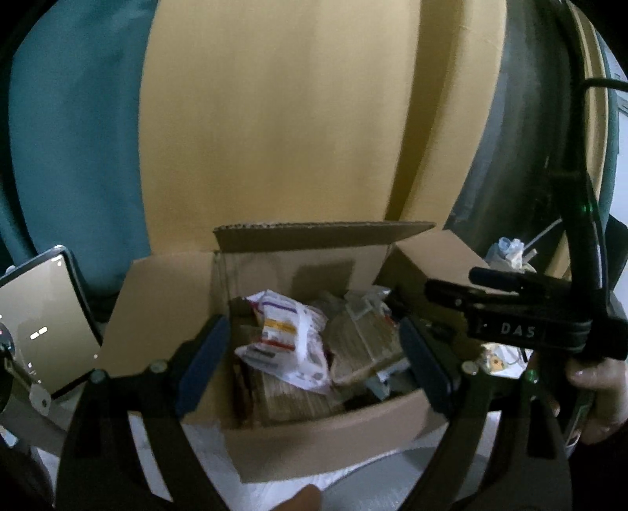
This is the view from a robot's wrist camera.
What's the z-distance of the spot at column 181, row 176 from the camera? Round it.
0.22 m

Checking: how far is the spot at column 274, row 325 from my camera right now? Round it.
0.21 m

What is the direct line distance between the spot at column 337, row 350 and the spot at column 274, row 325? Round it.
0.08 m

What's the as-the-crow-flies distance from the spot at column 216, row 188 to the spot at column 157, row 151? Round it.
0.08 m

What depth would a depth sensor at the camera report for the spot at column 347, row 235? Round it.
0.28 m

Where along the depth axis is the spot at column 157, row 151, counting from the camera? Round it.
0.19 m

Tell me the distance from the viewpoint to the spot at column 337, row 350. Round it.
0.24 m

